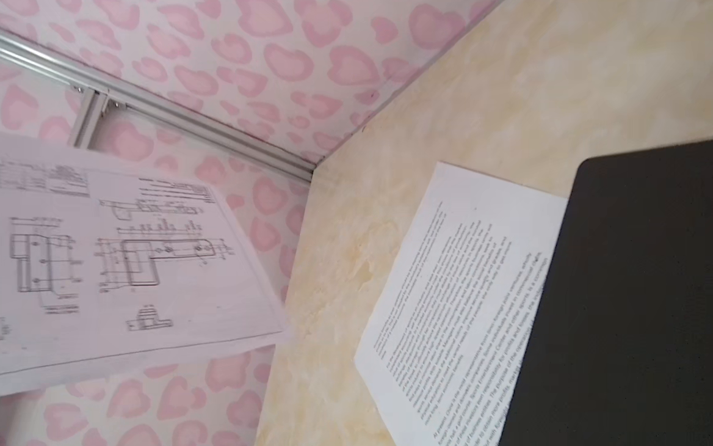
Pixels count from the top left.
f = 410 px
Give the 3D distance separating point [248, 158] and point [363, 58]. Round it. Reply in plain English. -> About 33 cm.
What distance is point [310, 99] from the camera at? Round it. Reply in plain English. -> Maybe 64 cm.
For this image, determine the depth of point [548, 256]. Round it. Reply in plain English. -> Approximately 27 cm.
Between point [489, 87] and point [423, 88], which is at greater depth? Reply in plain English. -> Point [423, 88] is more distant.
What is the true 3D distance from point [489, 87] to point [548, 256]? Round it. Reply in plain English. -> roughly 17 cm
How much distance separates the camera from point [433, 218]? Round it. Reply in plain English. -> 39 cm, roughly.
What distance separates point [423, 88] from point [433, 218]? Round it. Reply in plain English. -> Around 17 cm, point to point.
